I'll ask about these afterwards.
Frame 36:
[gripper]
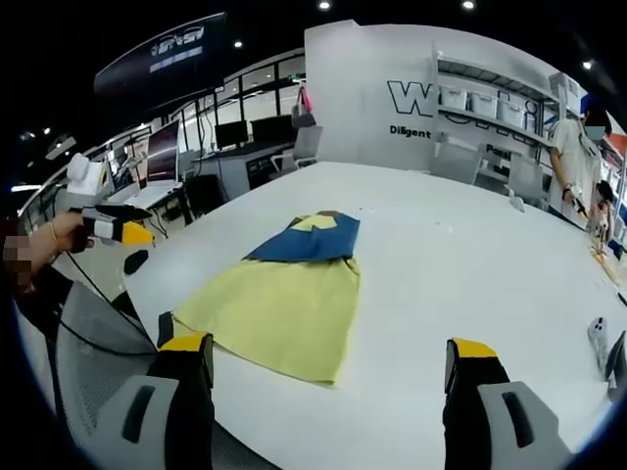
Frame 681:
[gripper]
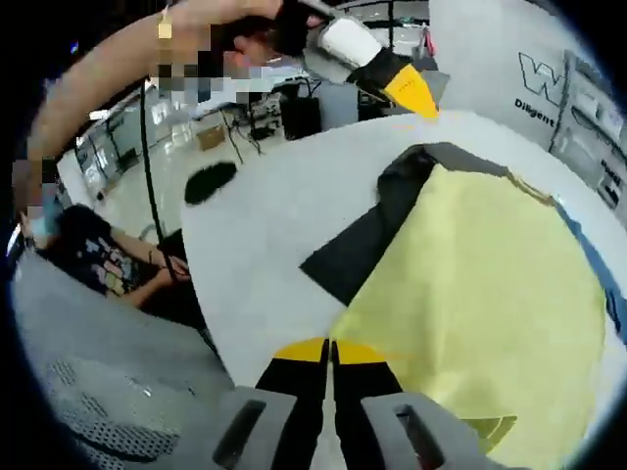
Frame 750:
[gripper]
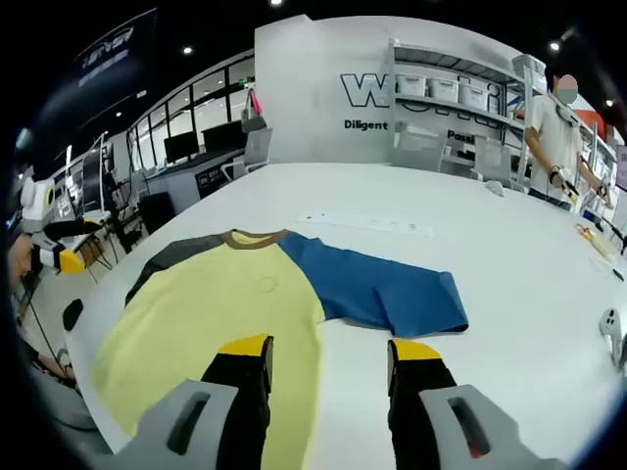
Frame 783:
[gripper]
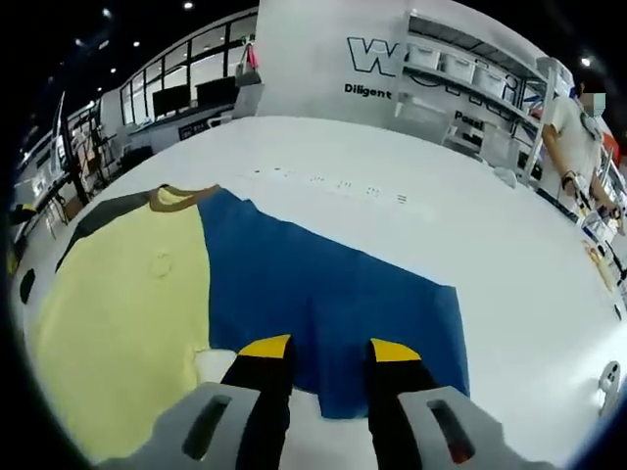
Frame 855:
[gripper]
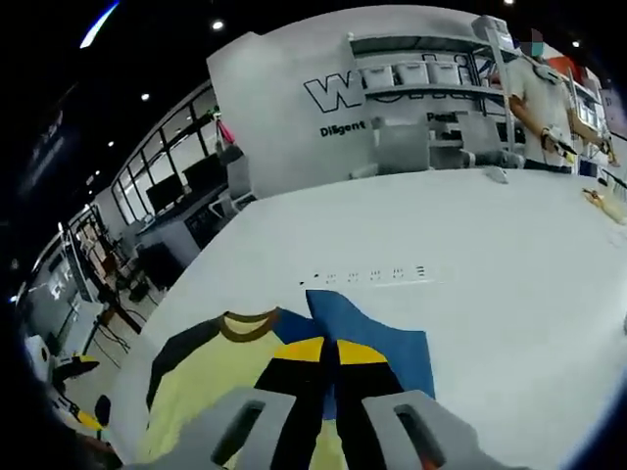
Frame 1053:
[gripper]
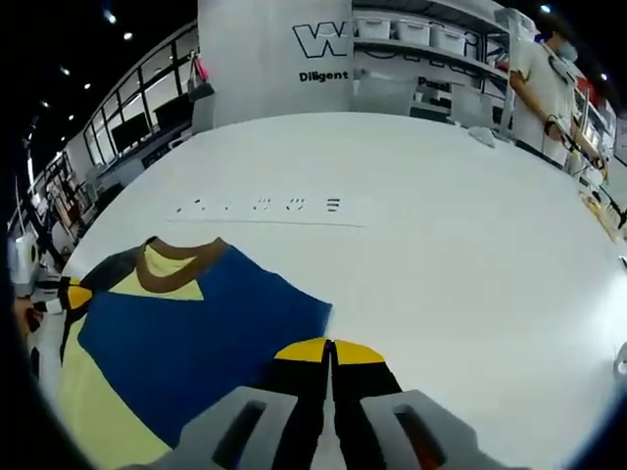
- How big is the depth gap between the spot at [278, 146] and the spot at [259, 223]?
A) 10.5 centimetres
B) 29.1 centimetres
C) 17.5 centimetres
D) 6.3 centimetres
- C)
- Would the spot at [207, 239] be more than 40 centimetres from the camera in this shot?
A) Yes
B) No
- B)
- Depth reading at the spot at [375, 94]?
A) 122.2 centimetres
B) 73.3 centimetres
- A)
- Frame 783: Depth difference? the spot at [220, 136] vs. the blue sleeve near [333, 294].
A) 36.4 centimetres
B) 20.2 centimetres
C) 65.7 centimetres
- A)
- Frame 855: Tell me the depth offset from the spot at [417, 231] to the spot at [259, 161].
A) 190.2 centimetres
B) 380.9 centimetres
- A)
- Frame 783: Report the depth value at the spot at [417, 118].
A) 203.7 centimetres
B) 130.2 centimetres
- B)
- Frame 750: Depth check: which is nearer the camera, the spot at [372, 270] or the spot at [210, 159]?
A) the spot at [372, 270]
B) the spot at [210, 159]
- A)
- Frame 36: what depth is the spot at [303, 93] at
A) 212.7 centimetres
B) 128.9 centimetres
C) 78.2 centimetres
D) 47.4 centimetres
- A)
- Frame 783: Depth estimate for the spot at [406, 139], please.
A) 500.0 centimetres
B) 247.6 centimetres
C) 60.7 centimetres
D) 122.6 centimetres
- C)
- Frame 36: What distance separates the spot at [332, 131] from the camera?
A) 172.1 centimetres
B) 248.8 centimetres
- B)
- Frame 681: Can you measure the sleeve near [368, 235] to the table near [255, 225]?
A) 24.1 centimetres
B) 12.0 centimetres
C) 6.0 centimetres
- B)
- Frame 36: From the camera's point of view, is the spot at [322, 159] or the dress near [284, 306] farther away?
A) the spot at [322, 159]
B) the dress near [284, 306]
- A)
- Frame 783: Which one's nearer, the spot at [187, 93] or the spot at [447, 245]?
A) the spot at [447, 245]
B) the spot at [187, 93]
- A)
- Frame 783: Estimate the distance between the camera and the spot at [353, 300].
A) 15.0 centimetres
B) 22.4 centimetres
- A)
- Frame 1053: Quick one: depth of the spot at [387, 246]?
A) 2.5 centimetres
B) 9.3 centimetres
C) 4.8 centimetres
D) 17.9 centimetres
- D)
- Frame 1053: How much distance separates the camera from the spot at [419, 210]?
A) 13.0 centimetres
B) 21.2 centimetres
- B)
